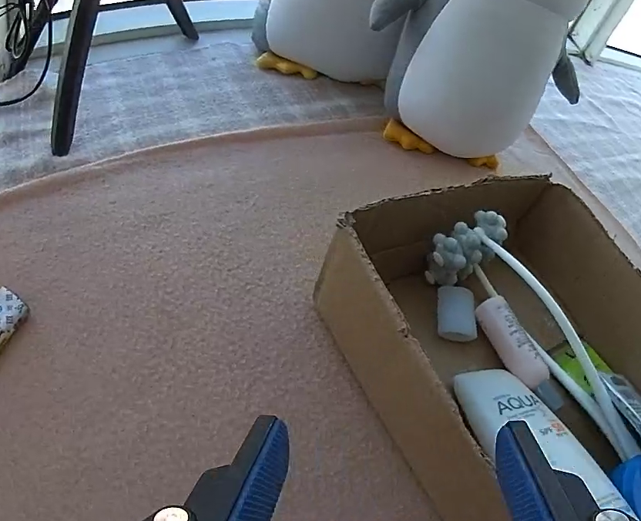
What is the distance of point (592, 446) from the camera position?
0.221 m

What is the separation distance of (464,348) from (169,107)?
0.274 metres

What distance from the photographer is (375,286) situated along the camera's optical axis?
18.7cm

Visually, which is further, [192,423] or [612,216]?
[612,216]

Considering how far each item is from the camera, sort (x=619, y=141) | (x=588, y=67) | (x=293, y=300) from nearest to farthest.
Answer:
(x=293, y=300)
(x=619, y=141)
(x=588, y=67)

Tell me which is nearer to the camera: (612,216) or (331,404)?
(331,404)

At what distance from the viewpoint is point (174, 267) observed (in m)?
0.250

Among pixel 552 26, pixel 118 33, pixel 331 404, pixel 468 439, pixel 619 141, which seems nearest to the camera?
pixel 468 439

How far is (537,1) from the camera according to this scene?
10.43 inches

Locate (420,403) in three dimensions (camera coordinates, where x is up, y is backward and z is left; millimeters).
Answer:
(-56, -177, -39)

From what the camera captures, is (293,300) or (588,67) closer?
(293,300)

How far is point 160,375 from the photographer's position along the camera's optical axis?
21.0 centimetres

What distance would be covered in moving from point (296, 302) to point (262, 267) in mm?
29

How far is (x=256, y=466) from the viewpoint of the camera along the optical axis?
0.096m

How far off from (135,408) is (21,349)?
69mm

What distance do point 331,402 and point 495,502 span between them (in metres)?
0.096

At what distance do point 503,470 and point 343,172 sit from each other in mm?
256

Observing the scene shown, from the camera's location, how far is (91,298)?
0.227m

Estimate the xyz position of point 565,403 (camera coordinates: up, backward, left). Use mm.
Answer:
(-82, -239, -140)

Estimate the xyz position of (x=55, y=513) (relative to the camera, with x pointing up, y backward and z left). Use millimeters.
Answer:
(-102, -158, 117)

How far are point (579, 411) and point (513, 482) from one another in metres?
0.182

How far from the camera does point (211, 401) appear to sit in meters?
0.209

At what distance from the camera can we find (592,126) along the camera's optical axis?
530 mm
